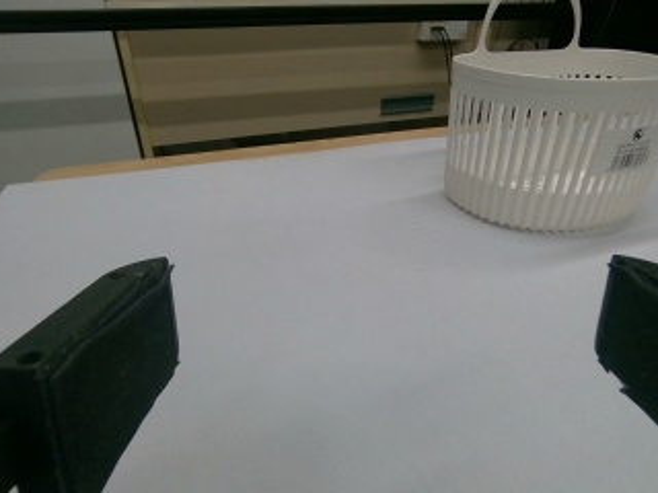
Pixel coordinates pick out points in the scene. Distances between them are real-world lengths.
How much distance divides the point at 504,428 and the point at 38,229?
1.029ft

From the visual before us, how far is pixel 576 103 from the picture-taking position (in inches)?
9.78

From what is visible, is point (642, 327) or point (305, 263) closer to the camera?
point (642, 327)

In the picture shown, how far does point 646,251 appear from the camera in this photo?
0.278m

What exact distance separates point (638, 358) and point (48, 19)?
1125 millimetres

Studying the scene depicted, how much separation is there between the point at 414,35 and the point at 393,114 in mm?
263

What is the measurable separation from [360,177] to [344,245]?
11.8 cm

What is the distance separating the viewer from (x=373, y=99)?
1.539 m

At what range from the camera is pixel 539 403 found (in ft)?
0.584

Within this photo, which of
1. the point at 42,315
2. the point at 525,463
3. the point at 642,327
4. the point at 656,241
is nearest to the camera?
the point at 642,327

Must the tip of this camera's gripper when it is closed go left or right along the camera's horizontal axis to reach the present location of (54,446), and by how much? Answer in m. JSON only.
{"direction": "left", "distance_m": 0.047}

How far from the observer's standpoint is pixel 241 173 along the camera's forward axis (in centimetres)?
39.5

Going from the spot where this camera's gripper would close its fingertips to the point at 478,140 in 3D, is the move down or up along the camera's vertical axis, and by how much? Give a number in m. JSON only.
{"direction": "up", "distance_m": 0.077}

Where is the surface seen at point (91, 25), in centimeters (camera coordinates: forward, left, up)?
(92.3, 48.9, 45.5)

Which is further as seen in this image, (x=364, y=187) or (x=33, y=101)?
(x=33, y=101)

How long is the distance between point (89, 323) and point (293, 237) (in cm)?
23.4

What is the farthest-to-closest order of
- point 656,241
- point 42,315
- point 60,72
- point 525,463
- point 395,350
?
point 60,72, point 656,241, point 42,315, point 395,350, point 525,463

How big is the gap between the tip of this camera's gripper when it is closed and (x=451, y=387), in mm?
97

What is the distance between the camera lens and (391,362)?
0.651 ft

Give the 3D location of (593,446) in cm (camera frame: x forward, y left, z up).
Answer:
(16.0, -9.7, -7.4)

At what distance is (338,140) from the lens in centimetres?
52.9

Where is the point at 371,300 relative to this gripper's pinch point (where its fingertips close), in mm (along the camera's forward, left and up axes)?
(124, -11, -21)

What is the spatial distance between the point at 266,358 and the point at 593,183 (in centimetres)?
22.8

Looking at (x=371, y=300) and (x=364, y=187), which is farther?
(x=364, y=187)

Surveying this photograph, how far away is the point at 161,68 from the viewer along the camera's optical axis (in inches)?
50.46

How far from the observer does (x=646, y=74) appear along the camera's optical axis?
0.324 meters

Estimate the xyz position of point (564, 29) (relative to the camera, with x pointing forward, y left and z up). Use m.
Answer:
(1.299, -0.698, 0.643)
